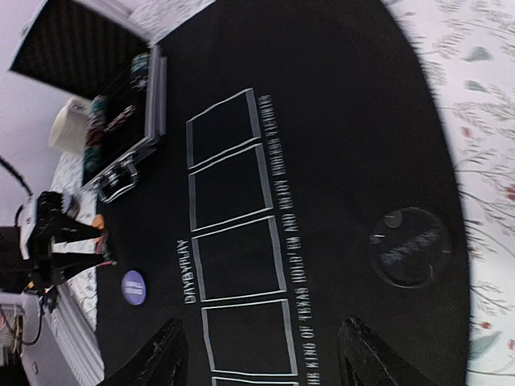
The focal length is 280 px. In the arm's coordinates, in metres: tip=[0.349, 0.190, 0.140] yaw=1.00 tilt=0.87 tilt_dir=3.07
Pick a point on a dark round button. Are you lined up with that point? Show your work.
Dark round button: at (410, 240)
Where the gripper would land if lowered vertically: (342, 297)
Error right in the picture ~ 0.057 m
Error up in the picture ~ 0.039 m
Picture right, in the arm's axes = (cos(yaw), sin(yaw)) = (cos(1.00), sin(1.00)) = (0.540, 0.841)
Picture up, in the arm's axes = (-sin(yaw), cos(yaw)) = (-0.841, 0.540)
Move = error right * picture right + error up * picture up = 0.057 * (0.540, 0.841) + 0.039 * (-0.841, 0.540) = (-0.002, 0.069) m
New position = tip + move = (0.349, 0.190) + (-0.002, 0.069) = (0.347, 0.259) m
Length of the move = sqrt((-0.002)**2 + 0.069**2) = 0.069 m
Lined up (within 0.02 m)? 0.069 >= 0.02, so no
